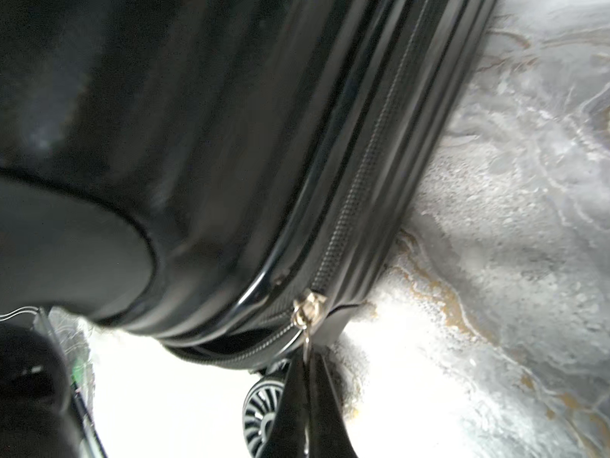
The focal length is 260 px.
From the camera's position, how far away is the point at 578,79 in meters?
0.141

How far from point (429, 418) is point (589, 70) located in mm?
205

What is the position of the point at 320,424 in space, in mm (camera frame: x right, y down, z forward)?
(4, 46, 64)

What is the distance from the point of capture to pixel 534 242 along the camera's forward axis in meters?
0.135

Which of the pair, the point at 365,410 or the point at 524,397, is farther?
the point at 365,410

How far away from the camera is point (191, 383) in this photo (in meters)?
0.261

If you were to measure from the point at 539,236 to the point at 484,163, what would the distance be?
0.163 ft

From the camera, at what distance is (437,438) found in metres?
0.140

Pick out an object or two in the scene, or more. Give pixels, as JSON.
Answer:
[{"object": "silver zipper slider", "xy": [307, 309]}]

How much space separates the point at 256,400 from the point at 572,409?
163 millimetres

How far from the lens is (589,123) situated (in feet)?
0.439

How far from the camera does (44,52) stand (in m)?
0.047

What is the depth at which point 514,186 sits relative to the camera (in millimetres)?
146

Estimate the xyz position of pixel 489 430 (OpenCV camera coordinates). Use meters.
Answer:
(0.094, 0.096, 0.129)

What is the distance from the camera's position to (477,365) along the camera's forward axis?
0.449 feet

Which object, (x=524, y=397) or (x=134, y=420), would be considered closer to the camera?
(x=524, y=397)

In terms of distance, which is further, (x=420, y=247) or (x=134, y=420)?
(x=134, y=420)

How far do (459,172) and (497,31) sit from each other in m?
0.099
